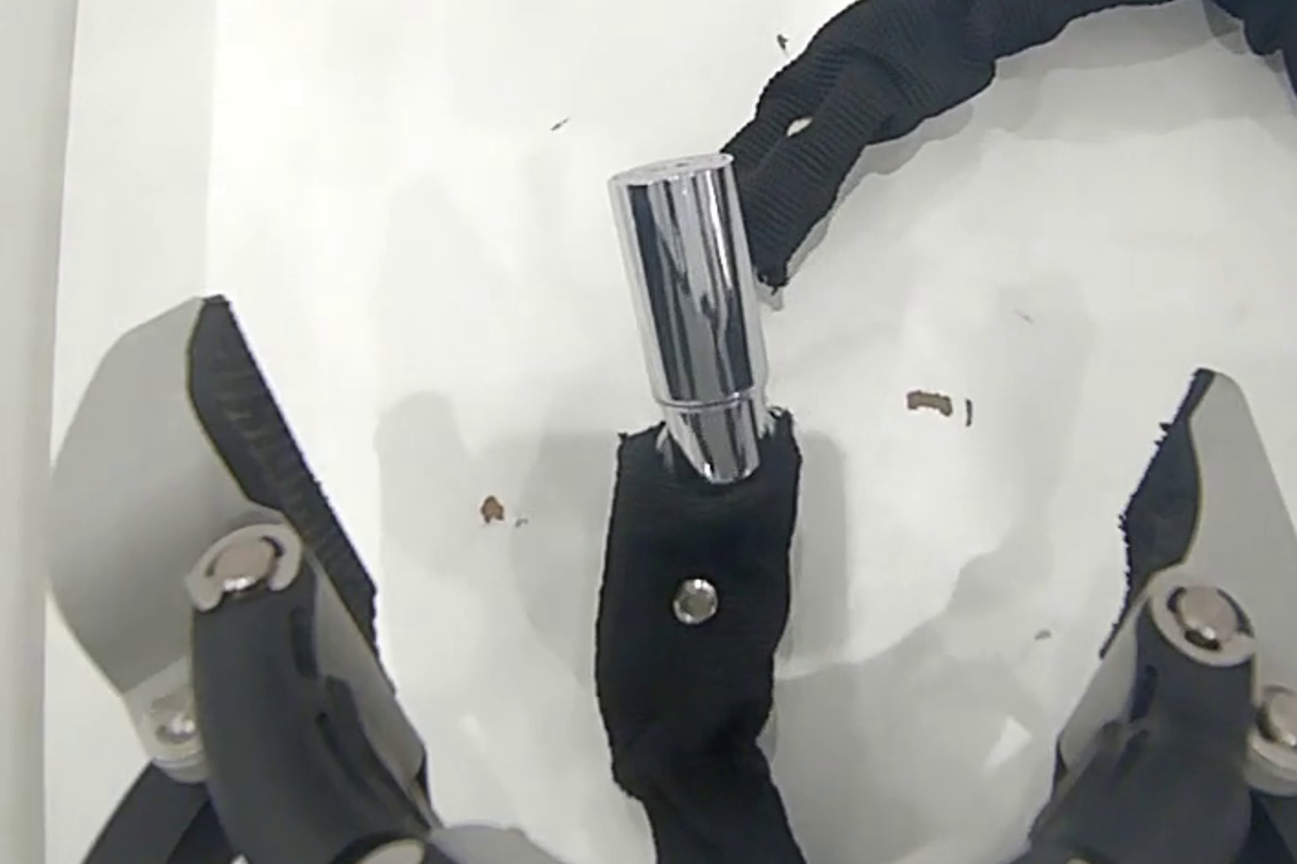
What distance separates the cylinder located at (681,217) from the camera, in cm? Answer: Around 12.1 cm.
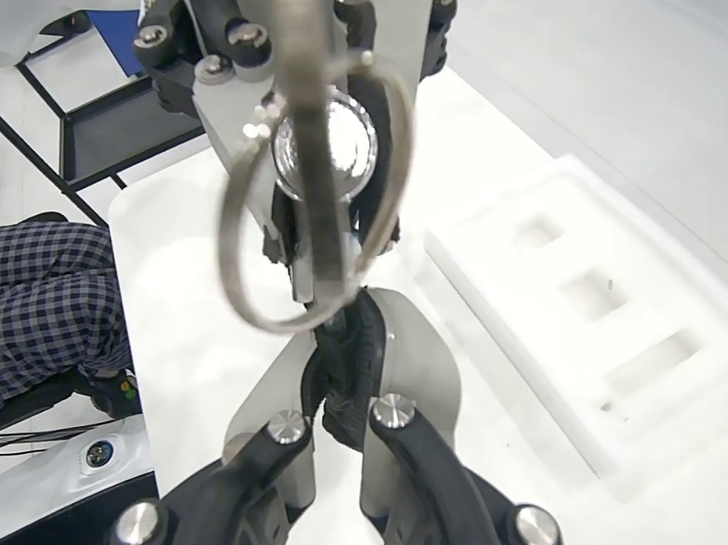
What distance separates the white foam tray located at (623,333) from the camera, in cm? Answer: Around 36.5 cm.
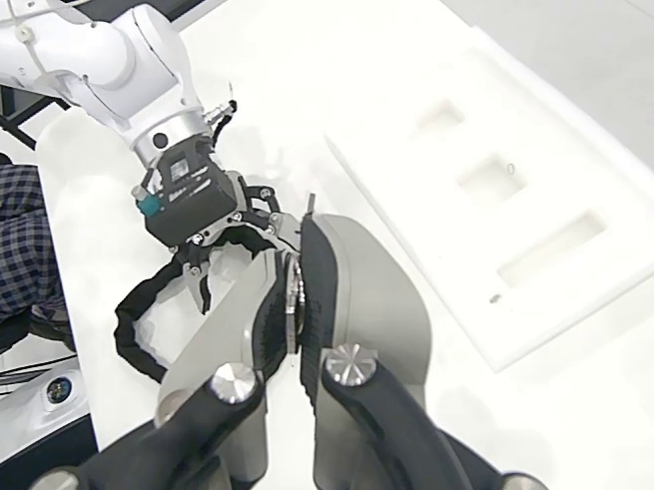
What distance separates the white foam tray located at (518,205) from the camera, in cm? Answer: Around 42.7 cm.
